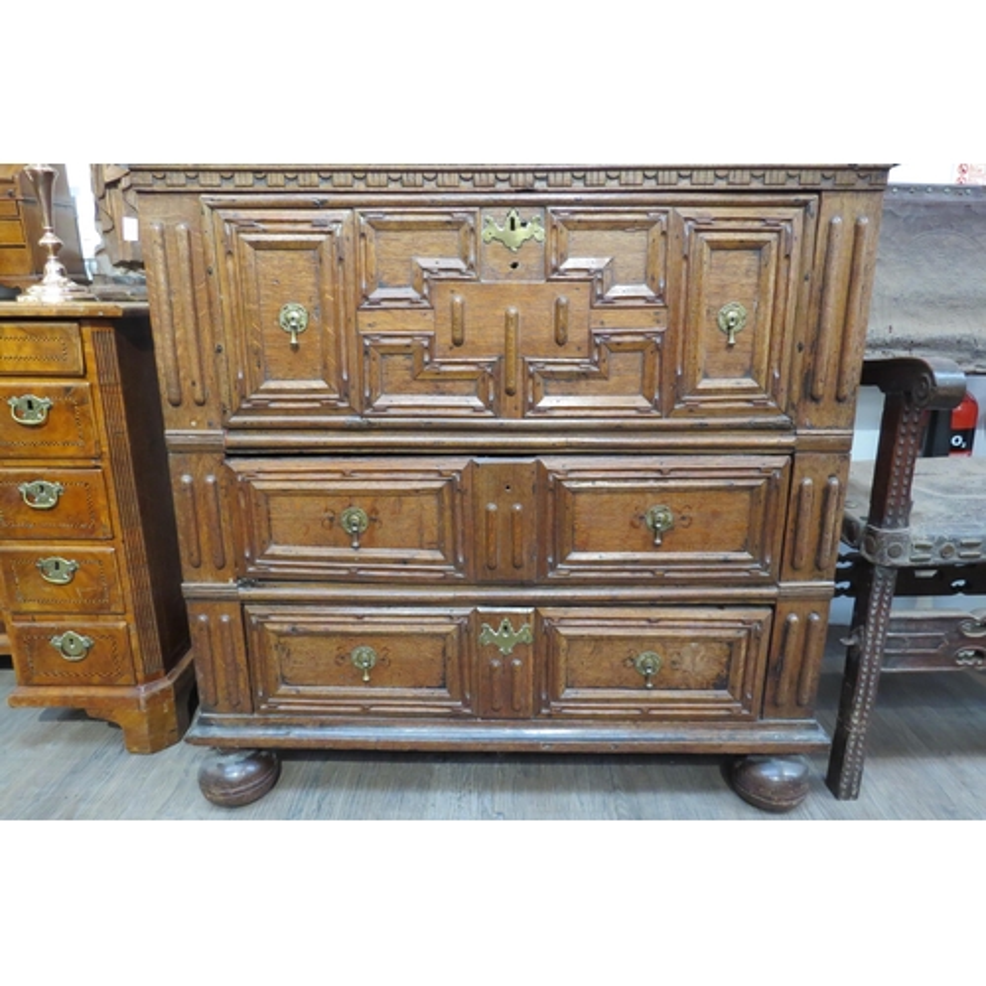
### Which is larger in absolute terms, the middle drawer @ [513, 519] or the bun foot @ [237, 775]?
the middle drawer

### Edge to edge, how wide is the carved wooden furniture @ [509, 456]?
100 cm

### wondering how long the bottom drawer @ [511, 661] is
81 cm

### How far away from the viewer does the bun foot @ [237, 775] sit?
150 cm

### The brass candlestick — how long is it?
23 cm

